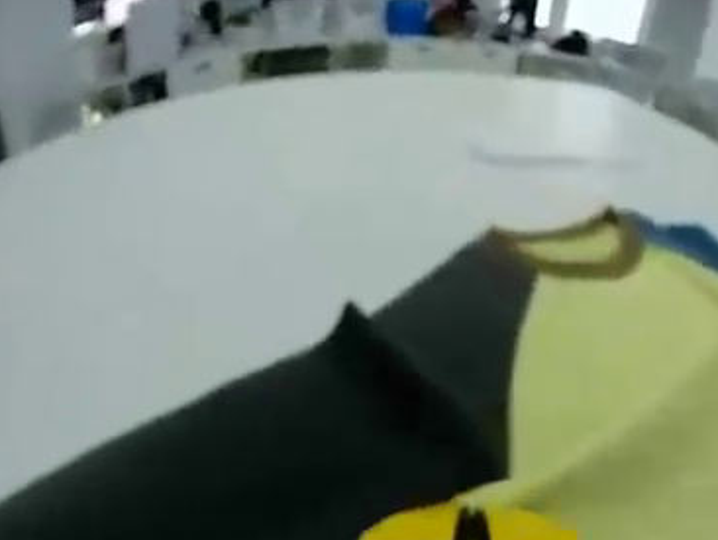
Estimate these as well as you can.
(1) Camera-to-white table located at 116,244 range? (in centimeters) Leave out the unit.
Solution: 30.3
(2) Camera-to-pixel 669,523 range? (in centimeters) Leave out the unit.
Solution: 10.2
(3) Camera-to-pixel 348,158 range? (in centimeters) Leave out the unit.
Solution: 41.1
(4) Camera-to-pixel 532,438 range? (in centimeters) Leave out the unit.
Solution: 14.6
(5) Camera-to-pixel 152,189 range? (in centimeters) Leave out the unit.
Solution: 38.6
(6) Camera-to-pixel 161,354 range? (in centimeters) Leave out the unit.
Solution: 20.4
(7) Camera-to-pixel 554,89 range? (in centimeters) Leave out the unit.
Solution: 83.8
